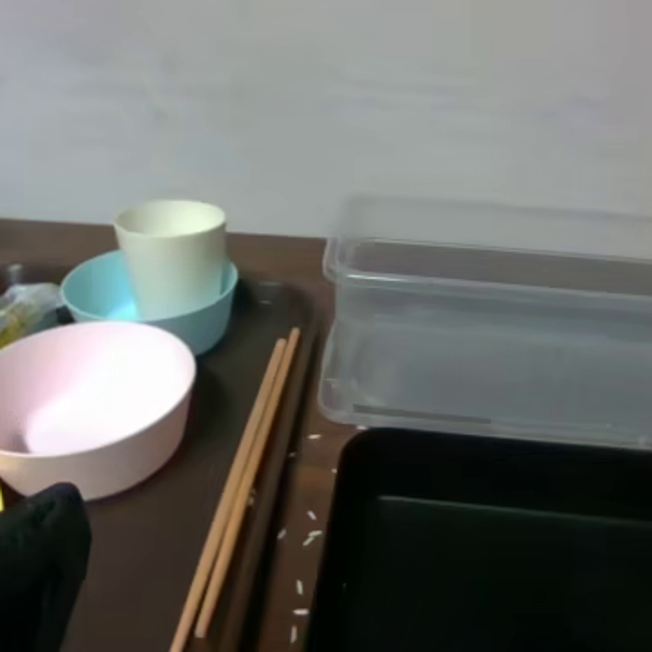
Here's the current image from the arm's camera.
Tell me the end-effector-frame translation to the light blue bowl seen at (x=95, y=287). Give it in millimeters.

Shift 201 millimeters to the left, 81 millimeters down and 323 millimeters forward.

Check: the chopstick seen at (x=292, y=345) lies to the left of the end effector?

Yes

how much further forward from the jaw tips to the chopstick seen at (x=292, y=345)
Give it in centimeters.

The chopstick seen at (x=292, y=345): 31.0 centimeters.

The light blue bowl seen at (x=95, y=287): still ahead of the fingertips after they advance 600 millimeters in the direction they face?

No

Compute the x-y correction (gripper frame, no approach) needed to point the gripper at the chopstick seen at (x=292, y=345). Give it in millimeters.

The in-plane displacement from the gripper axis to the chopstick seen at (x=292, y=345) amounts to 58 millimeters to the left and 120 millimeters down.

